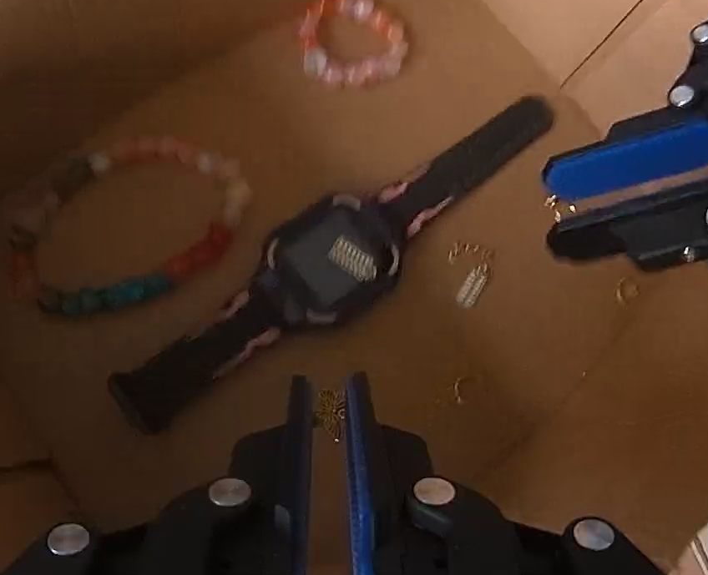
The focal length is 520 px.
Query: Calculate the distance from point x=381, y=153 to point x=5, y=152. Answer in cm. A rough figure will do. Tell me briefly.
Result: Straight-line distance, point x=381, y=153 to point x=5, y=152: 15cm.
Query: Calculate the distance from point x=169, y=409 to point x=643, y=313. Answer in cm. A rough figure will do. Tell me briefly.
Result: Straight-line distance, point x=169, y=409 to point x=643, y=313: 20cm.
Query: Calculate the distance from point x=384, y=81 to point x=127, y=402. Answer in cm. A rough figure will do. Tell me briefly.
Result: Straight-line distance, point x=384, y=81 to point x=127, y=402: 16cm.
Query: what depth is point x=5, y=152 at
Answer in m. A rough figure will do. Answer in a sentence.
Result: From where the picture was taken, point x=5, y=152 is about 0.15m away.
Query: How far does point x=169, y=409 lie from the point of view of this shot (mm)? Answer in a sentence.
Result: From the viewpoint of this photo, point x=169, y=409 is 162mm away.
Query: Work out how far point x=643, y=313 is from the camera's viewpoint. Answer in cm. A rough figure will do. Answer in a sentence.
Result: Measured from the camera, point x=643, y=313 is 20cm away.
